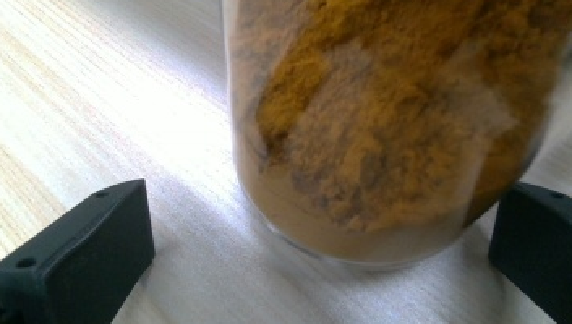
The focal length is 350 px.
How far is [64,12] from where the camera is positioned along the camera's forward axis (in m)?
0.182

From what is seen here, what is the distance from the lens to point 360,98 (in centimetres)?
7.0

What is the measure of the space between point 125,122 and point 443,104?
12.7cm

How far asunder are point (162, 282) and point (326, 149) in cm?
7.5

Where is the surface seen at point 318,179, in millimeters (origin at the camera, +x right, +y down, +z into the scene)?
(8, 4, 88)

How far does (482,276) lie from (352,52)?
0.074 meters

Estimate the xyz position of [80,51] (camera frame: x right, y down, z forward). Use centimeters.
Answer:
(-9.8, -5.3, 16.9)

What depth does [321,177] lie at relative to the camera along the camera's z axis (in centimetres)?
8.7

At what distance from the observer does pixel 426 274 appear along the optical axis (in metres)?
0.119

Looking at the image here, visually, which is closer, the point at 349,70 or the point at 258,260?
the point at 349,70

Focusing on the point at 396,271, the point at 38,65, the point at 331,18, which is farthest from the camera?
the point at 38,65

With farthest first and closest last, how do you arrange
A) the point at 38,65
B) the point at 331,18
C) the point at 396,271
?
the point at 38,65
the point at 396,271
the point at 331,18

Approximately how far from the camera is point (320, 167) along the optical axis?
8.5cm

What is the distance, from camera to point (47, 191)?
0.132 metres

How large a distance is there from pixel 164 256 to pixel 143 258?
0.025m

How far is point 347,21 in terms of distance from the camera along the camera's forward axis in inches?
2.47

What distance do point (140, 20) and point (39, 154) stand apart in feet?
0.279

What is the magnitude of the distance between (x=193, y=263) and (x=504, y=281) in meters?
0.095

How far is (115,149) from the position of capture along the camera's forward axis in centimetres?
14.2

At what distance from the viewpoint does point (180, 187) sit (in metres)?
0.134

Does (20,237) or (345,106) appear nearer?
(345,106)

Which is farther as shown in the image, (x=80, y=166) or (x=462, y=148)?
(x=80, y=166)

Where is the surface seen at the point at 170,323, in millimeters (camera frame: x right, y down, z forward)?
(-36, 51, 110)
